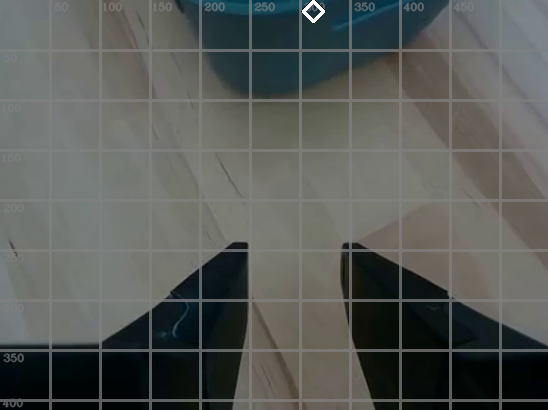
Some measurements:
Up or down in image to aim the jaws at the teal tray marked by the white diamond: Up.
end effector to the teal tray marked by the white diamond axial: 40 mm.
